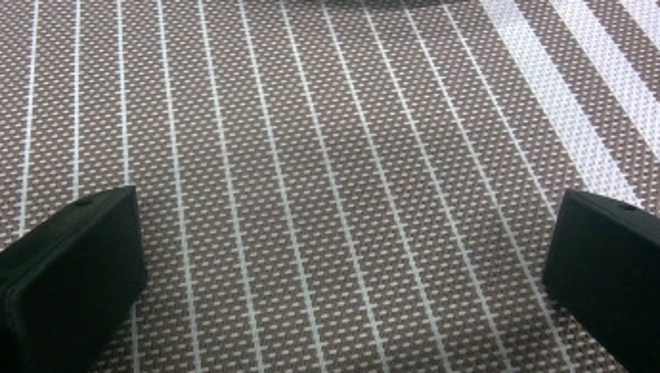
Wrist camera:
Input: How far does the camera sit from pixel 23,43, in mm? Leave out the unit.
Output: 119
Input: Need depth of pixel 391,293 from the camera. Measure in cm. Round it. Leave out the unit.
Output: 9
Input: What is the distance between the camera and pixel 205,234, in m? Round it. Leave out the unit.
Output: 0.10
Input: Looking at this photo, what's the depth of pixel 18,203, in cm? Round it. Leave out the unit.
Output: 10
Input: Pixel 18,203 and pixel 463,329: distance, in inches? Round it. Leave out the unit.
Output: 4
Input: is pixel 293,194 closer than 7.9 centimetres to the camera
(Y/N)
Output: N
